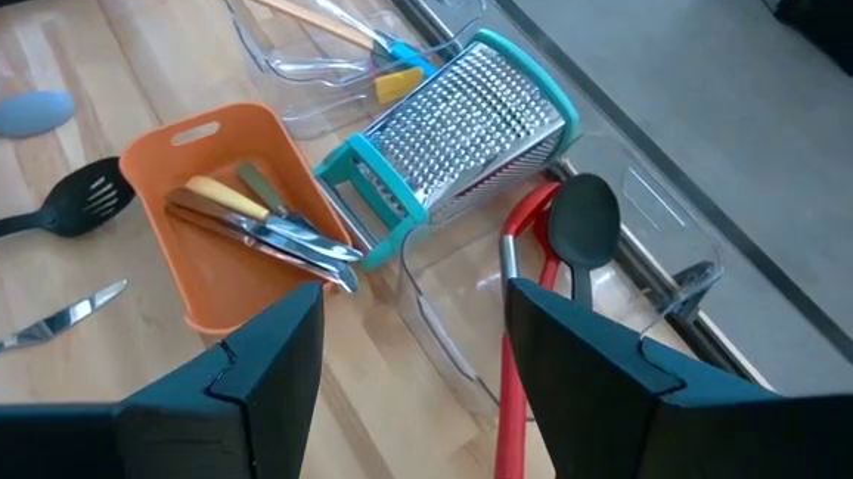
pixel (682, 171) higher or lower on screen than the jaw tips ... Higher.
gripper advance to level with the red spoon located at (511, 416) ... 0.145 m.
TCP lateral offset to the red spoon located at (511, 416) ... Right by 0.074 m.
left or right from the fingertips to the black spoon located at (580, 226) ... Right.
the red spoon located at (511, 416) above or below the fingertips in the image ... Below.
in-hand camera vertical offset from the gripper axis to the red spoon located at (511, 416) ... Down by 0.167 m.
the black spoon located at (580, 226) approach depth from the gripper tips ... 0.333 m.
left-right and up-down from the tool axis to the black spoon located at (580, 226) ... Right by 0.183 m, down by 0.110 m.
